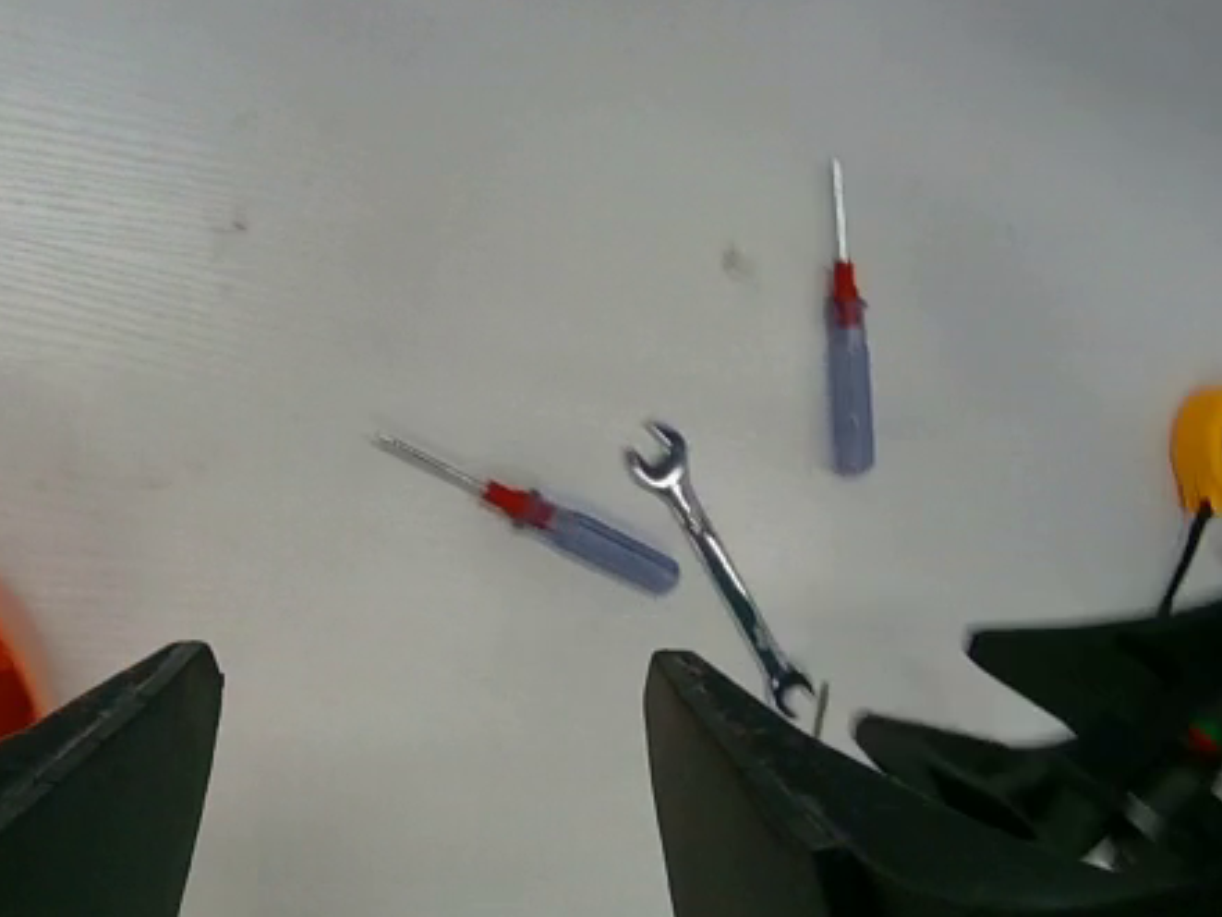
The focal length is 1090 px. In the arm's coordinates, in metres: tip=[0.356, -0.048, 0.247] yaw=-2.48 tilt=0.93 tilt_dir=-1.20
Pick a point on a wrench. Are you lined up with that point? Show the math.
Wrench: pixel (660, 475)
Where the gripper would land, going straight down: (210, 589)
Gap right in the picture ≈ 0.168 m
Gap up in the picture ≈ 0.043 m
Picture right, in the arm's axes = (cos(yaw), sin(yaw)) = (cos(-2.48), sin(-2.48)) = (-0.789, -0.614)
Picture up, in the arm's axes = (-sin(yaw), cos(yaw)) = (0.614, -0.789)
Move = gap right × picture right + gap up × picture up = 0.168 × (-0.789, -0.614) + 0.043 × (0.614, -0.789) = (-0.106, -0.137) m
Goal = tip + move = (0.356, -0.048) + (-0.106, -0.137) = (0.250, -0.185) m
Distance to move = √((-0.106)² + (-0.137)²) = 0.173 m
Lined up (within 0.02 m)? 0.173 ≥ 0.02, so no
